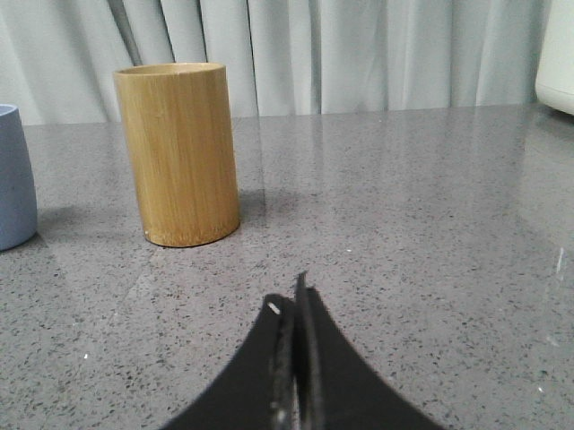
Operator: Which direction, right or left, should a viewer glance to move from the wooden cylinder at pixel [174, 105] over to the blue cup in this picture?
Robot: left
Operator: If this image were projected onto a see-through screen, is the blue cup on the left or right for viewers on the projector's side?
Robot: left
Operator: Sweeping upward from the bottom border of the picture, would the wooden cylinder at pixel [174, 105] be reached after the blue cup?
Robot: yes
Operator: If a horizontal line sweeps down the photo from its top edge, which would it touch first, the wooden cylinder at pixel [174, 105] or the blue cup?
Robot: the wooden cylinder
